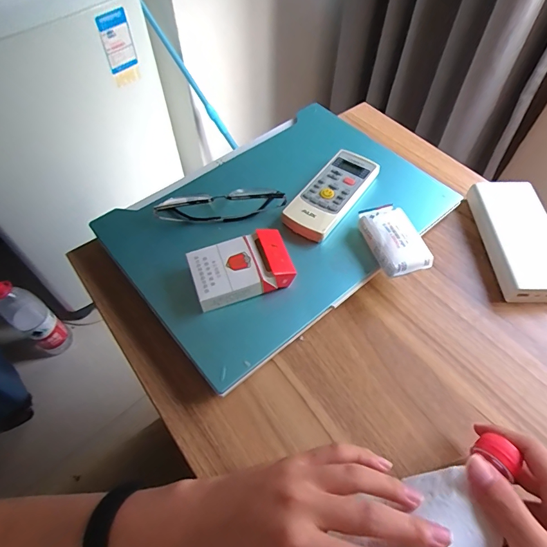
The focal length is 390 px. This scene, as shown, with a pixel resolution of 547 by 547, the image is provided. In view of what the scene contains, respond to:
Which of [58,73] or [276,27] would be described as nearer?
[58,73]

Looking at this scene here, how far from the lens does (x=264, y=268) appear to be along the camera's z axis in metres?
0.374

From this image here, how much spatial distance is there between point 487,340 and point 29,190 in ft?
4.152

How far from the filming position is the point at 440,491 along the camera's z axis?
0.866ft

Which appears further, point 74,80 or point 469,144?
point 469,144

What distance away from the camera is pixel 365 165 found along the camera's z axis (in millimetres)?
467

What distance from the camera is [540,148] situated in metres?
1.072

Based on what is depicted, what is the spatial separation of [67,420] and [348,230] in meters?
1.039

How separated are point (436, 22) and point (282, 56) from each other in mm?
454

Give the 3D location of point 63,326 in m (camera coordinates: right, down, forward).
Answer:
(-0.617, 0.156, 1.147)

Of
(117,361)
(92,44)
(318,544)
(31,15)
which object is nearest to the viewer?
(318,544)

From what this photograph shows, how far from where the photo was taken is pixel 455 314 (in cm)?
40.1

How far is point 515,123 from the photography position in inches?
40.77

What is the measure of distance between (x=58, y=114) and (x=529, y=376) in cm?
106.7

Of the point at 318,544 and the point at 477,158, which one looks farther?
the point at 477,158

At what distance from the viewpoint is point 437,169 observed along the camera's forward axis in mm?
530

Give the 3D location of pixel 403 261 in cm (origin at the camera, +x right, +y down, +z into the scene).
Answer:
(12.6, -1.2, 37.8)

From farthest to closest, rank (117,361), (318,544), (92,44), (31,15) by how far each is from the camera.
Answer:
1. (117,361)
2. (92,44)
3. (31,15)
4. (318,544)

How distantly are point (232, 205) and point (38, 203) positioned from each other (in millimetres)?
1043

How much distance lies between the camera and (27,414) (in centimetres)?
109.1

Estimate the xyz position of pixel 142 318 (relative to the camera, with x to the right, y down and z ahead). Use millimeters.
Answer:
(-136, 47, 407)

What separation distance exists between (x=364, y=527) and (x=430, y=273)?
0.273 metres

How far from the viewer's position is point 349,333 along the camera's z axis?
39.3 cm
